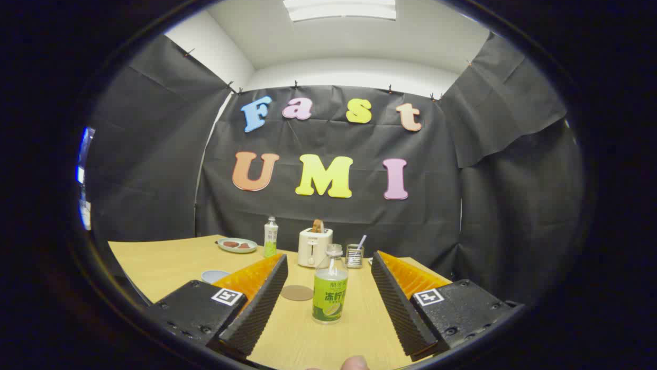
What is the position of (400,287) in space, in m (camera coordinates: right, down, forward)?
(0.044, 0.073, 0.080)

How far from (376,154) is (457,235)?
766 mm

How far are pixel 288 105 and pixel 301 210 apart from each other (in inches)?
35.36

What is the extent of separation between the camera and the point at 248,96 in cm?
119.9

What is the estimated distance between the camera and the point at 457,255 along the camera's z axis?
2.310ft

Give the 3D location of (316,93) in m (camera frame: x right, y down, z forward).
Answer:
(-0.102, -0.816, 1.153)

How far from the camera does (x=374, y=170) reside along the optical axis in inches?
38.09

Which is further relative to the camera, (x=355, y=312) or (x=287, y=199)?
(x=287, y=199)

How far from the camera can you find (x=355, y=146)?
1.02m

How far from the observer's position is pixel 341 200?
0.94m

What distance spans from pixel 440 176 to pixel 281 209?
977 mm

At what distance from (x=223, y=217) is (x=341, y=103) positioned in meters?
1.21

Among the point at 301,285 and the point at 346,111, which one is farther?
the point at 346,111

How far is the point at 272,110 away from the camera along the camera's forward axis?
1133 millimetres

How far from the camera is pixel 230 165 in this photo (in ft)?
3.37

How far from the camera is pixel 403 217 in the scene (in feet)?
2.86

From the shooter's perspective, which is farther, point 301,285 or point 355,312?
point 301,285

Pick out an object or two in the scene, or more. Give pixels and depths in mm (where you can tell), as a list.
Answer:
- white toaster (313, 247): 587 mm
- small clear glass cup (354, 255)
- round brown coaster (297, 293): 357 mm
- wooden table (164, 265)
- clear bottle (330, 285)
- pale blue dish (213, 276)
